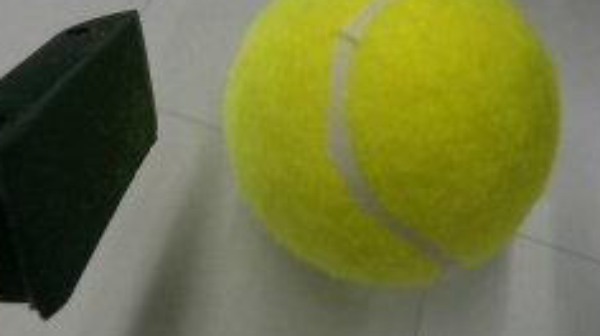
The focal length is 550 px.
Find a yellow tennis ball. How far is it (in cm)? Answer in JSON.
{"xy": [392, 118], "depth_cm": 8.3}
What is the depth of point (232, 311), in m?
0.121
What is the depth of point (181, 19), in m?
0.154
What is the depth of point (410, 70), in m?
0.085
